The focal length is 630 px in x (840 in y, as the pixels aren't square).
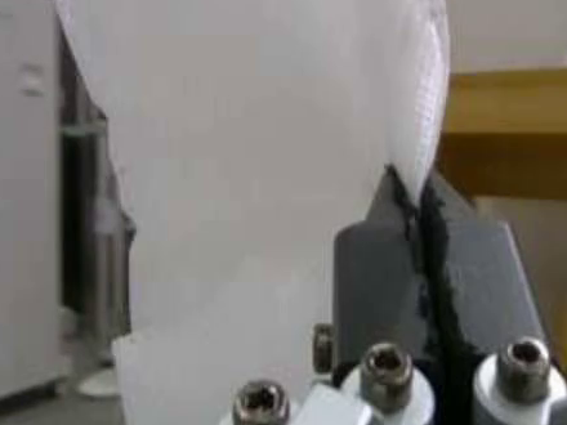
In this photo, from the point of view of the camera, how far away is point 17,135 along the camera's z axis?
7.429 ft

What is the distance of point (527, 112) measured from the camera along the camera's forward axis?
1.32m

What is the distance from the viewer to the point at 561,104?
128.4 cm

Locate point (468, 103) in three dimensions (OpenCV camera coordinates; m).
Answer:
(0.414, -0.185, 1.380)

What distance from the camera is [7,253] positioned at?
225.5 cm

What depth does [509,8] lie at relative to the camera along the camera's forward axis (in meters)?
1.60

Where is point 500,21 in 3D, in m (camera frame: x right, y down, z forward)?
(0.574, -0.382, 1.620)

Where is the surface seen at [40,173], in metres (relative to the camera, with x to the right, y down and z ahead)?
(-0.851, -0.107, 2.342)

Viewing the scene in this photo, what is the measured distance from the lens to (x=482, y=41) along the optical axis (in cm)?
165.3

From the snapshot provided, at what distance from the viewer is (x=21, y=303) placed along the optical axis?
230.6 centimetres

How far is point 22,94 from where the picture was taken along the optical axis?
2270 mm

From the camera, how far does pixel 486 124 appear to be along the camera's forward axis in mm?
1359

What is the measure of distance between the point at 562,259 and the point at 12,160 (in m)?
1.79
